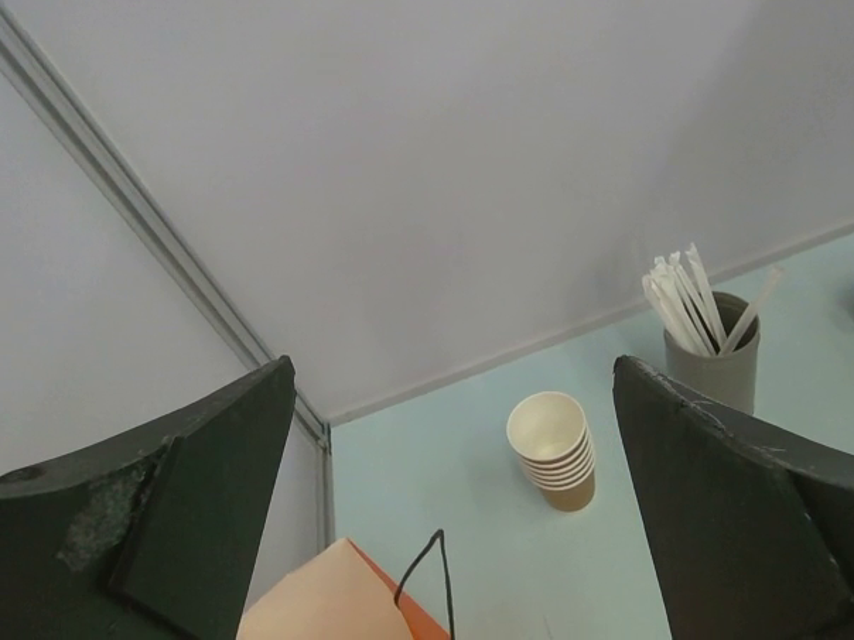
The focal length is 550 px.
1. How far in the gripper's pointing direction does the open orange paper bag at pixel x=355, y=605 lie beyond the fingertips? (Unit: cm)
2.1
2. Determine if the open orange paper bag at pixel x=355, y=605 is positioned left of the end effector.
Yes
